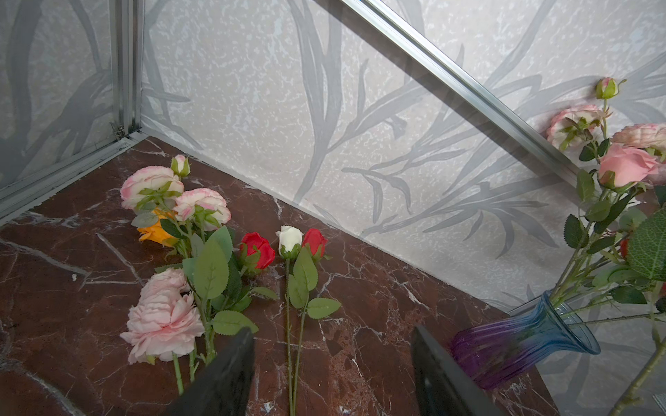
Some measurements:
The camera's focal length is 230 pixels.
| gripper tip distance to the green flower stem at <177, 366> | 11 inches |
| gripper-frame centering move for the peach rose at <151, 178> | 10 inches left, 1 inch down |
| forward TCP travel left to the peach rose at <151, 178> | 10 inches |
